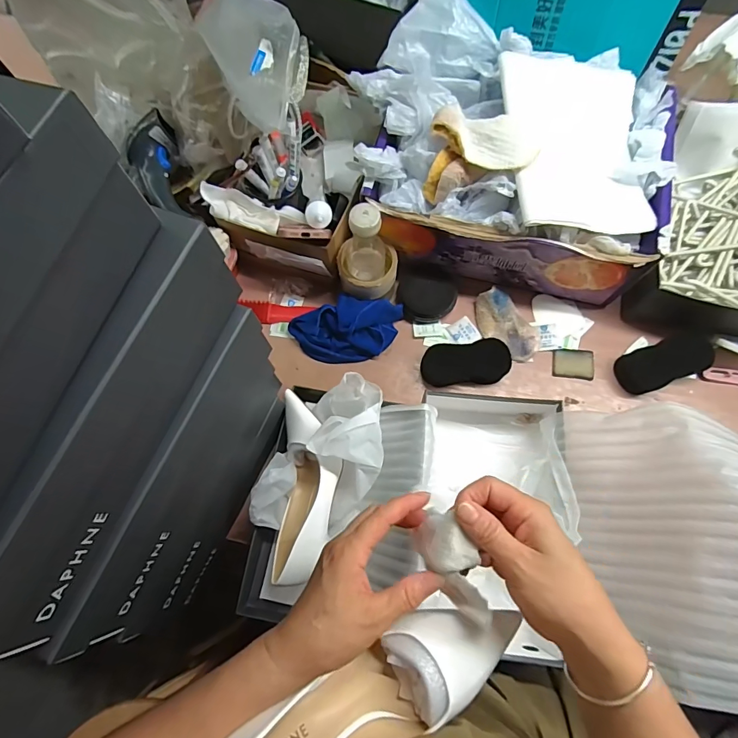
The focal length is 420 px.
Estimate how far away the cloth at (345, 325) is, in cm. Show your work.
Edge pixels: (289, 323), (395, 336)
Real size parallel to the image plane ≈ 16.7 cm
Size in the image = √((395 − 289)² + (336 − 323)²) = 107 px
Depth = focal length × real size ÷ size in the image = 420 × 16.7 ÷ 107 = 65.6 cm
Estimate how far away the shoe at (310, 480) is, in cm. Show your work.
Edge pixels: (291, 389), (277, 586)
Real size parallel to the image plane ≈ 25.7 cm
Size in the image = √((291 − 277)² + (586 − 389)²) = 197 px
Depth = focal length × real size ÷ size in the image = 420 × 25.7 ÷ 197 = 54.8 cm
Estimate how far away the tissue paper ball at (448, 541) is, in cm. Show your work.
Edge pixels: (428, 508), (461, 573)
Real size parallel to the image plane ≈ 5.4 cm
Size in the image = √((461 − 428)² + (573 − 508)²) = 73 px
Depth = focal length × real size ÷ size in the image = 420 × 5.4 ÷ 73 = 31.1 cm
